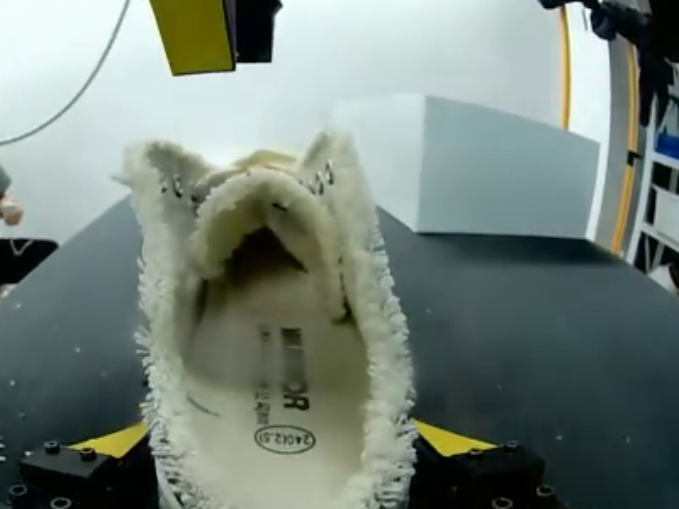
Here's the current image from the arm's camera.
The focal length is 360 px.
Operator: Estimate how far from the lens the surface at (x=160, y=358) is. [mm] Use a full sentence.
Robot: The range from the camera to the surface at (x=160, y=358) is 81 millimeters.
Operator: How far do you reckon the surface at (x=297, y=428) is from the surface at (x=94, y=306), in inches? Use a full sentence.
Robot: The surface at (x=297, y=428) and the surface at (x=94, y=306) sit about 7.2 inches from each other.
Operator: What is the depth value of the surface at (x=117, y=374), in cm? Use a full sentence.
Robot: The range from the camera to the surface at (x=117, y=374) is 13.8 centimeters.
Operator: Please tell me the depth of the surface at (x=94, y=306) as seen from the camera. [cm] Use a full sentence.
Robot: Measured from the camera, the surface at (x=94, y=306) is 19.5 centimeters away.
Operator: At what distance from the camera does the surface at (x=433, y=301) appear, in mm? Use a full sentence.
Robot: The z-distance from the camera to the surface at (x=433, y=301) is 229 millimeters.
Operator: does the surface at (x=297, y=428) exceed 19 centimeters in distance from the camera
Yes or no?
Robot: No.
